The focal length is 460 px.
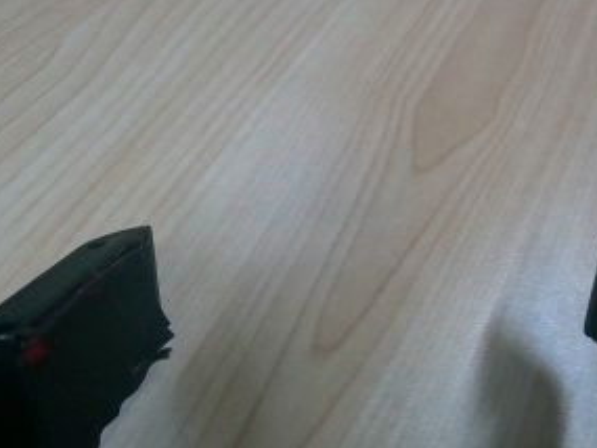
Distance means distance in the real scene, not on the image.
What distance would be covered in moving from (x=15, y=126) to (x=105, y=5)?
6.0 centimetres

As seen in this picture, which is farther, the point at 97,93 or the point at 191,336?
the point at 97,93

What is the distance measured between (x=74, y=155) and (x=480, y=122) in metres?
0.122

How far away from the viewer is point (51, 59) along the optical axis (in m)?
0.160

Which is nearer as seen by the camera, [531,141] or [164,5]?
[531,141]

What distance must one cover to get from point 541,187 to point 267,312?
84 millimetres

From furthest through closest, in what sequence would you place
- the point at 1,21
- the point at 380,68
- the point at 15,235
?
the point at 1,21, the point at 380,68, the point at 15,235

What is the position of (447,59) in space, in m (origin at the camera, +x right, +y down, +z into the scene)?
(0.050, -0.055, 0.151)

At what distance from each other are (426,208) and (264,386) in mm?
63

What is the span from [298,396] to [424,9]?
0.461ft

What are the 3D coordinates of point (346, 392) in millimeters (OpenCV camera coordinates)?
(11, 38, 101)

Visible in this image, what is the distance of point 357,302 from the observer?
0.365ft

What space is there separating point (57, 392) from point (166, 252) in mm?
63

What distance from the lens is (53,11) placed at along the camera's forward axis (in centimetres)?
17.3

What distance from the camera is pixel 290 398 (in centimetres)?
10.1

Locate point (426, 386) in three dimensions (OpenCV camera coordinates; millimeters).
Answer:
(29, 37, 100)

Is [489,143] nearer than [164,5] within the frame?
Yes

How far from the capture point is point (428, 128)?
0.137 metres

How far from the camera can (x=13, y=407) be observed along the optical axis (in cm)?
5.6

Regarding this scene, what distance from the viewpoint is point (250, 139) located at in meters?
0.138

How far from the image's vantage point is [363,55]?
6.04 inches

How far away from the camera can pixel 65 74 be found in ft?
0.512

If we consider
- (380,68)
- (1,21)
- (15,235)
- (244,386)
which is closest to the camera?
(244,386)
